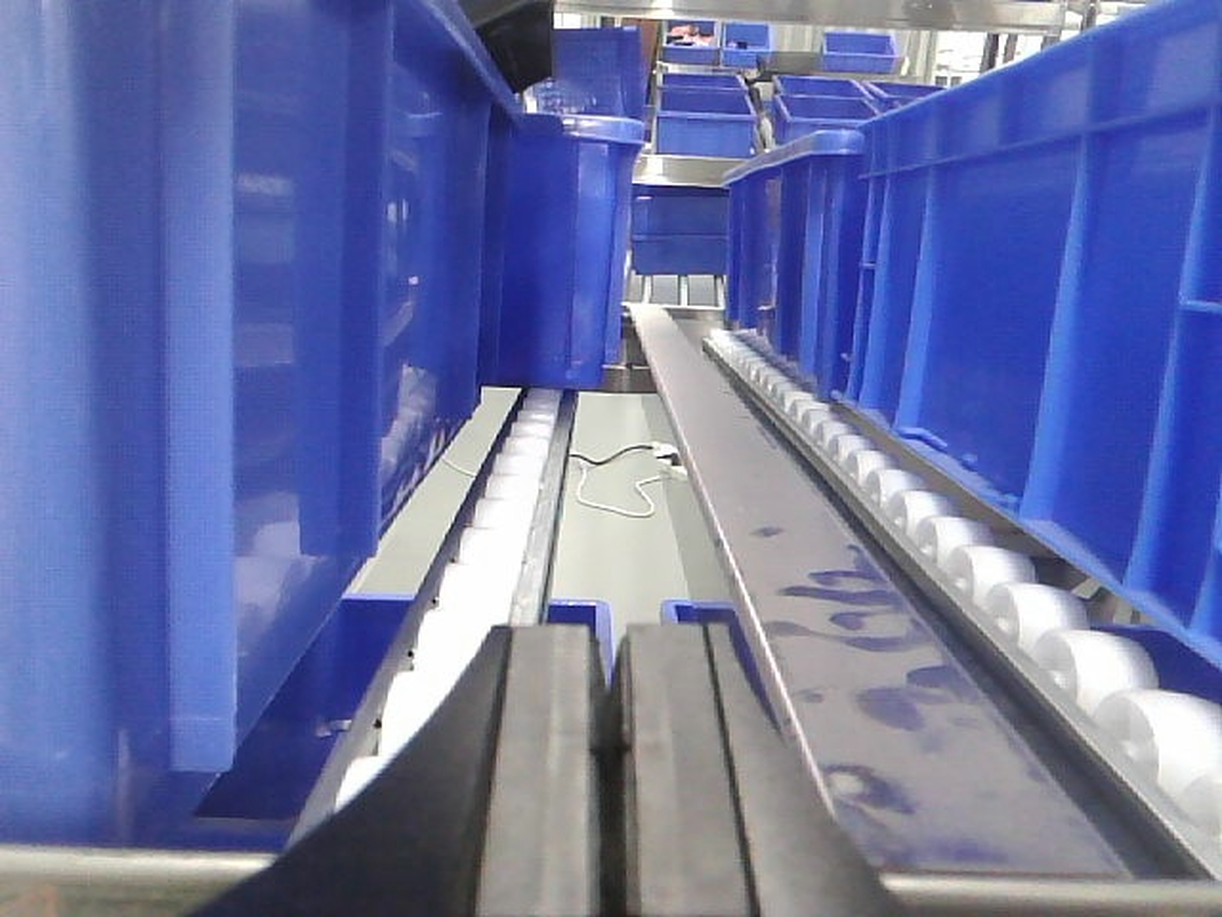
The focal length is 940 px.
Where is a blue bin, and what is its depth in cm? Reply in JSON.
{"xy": [548, 333], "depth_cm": 63.3}
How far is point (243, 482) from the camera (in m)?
0.194
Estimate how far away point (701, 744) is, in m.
0.086
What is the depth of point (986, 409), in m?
0.385
